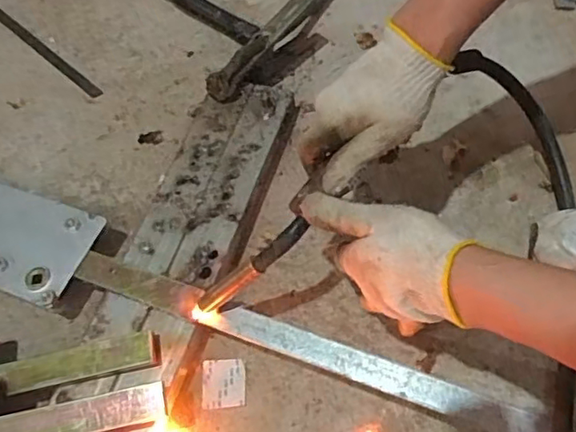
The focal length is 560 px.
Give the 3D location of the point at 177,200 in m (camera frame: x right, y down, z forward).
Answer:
(-0.115, -0.016, 0.598)

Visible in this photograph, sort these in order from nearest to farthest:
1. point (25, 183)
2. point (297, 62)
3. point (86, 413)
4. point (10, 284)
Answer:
1. point (86, 413)
2. point (10, 284)
3. point (25, 183)
4. point (297, 62)

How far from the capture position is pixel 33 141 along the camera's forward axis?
27.07 inches

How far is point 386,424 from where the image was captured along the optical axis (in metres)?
0.509

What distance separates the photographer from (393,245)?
40.8cm

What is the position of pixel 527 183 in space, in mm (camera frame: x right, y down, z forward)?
(267, -37, 616)

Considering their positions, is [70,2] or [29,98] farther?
[70,2]

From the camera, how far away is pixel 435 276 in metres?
0.389

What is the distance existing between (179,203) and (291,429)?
9.87 inches

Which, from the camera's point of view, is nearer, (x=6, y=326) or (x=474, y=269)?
(x=474, y=269)

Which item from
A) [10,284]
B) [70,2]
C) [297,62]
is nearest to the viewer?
[10,284]

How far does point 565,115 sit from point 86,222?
0.556 meters

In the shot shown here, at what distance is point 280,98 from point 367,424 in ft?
1.196

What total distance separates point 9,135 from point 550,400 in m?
0.660

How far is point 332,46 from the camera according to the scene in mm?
739

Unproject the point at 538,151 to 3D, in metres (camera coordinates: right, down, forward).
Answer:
(0.286, -0.074, 0.630)

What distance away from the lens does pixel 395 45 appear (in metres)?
0.450

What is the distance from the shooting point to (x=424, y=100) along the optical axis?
0.447 metres

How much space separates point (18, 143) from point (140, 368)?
342 mm

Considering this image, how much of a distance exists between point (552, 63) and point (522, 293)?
18.45 inches

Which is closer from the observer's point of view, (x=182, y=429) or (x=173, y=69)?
(x=182, y=429)

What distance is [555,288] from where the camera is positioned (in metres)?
0.343

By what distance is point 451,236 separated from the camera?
1.284 feet
